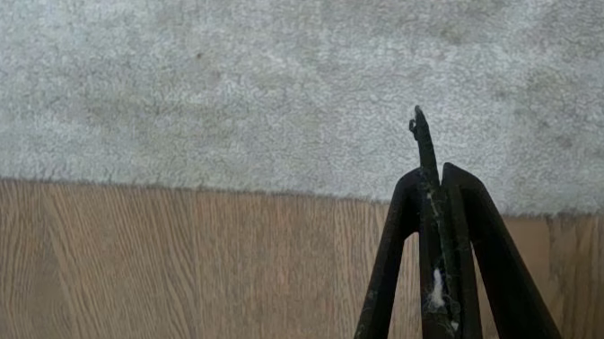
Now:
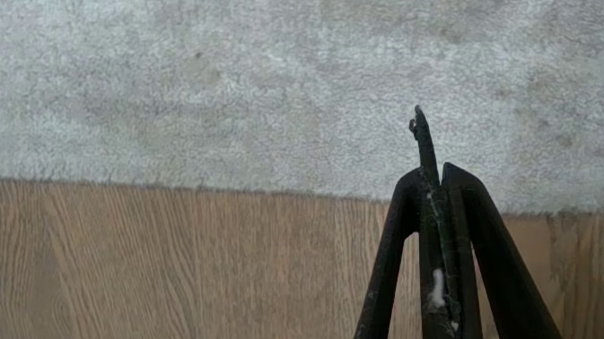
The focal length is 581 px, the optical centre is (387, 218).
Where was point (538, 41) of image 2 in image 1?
[537, 43]
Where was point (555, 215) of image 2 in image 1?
[554, 216]
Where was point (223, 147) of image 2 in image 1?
[223, 147]
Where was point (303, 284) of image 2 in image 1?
[303, 285]
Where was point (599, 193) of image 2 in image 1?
[599, 194]
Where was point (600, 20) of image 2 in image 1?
[600, 21]
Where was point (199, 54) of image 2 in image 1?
[200, 54]
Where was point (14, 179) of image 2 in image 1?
[15, 179]
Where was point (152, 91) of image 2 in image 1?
[152, 91]
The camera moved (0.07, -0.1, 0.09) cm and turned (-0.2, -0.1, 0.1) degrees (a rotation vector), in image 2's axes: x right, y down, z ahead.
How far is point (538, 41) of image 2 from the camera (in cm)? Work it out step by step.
Same point in image 1: (537, 43)
Lens distortion: small
Corrected for the turn = (537, 43) rotated by (0.2, 0.1, -0.1) degrees = (538, 40)
Shift in y = 40 - 41 = -1 px, too small to triangulate
Estimated depth ~ 42.0 cm
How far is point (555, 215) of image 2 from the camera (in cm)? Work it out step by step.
Same point in image 1: (554, 216)
Lens distortion: small
Corrected for the turn = (554, 216) rotated by (0.2, 0.1, -0.1) degrees = (555, 214)
Shift in y = 214 - 215 = -1 px, too small to triangulate
Estimated depth ~ 49.4 cm
